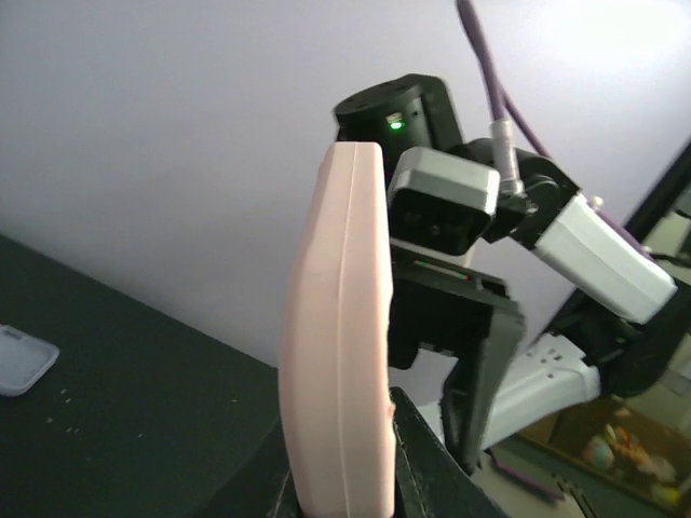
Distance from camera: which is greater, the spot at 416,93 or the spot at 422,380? the spot at 422,380
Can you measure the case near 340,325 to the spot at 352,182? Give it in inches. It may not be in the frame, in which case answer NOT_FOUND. 1.3 in
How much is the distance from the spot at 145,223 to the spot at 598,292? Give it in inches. 25.1 in
